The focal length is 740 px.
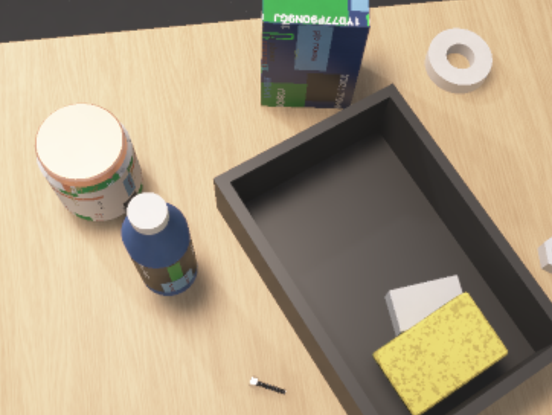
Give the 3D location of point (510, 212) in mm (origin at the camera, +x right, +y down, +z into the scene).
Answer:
(245, 5, 754)

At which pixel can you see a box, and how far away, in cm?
(313, 34), 66.5 cm

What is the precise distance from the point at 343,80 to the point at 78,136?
0.258 meters

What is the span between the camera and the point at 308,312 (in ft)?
2.082

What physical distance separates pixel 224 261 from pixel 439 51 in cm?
32.8

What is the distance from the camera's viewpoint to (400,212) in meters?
0.748

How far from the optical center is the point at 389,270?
72.5cm

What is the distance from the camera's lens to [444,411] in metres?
0.676

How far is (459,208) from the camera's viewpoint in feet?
2.279

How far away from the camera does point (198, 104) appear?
78.8 centimetres

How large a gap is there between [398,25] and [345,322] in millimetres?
349

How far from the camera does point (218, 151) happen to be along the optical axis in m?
0.769

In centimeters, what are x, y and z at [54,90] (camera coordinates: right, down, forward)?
(-22.6, -11.9, 78.8)

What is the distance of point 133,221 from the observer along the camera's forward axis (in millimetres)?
573

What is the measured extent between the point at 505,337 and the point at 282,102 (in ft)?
1.086
